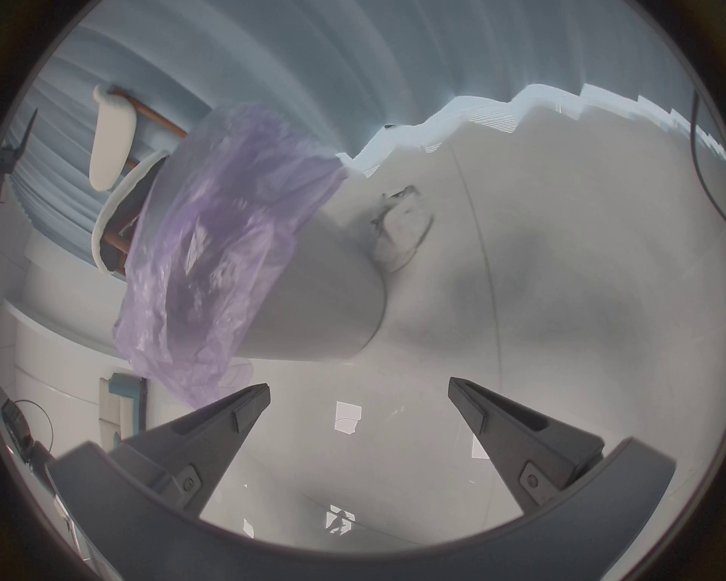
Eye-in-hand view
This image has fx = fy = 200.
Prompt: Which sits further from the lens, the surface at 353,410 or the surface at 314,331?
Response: The surface at 353,410

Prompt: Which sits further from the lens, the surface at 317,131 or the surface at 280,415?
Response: The surface at 317,131

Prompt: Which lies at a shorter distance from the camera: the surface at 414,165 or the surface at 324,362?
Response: The surface at 324,362

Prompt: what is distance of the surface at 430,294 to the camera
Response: 24.6 centimeters

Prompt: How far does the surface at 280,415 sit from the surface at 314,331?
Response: 23.7 centimeters

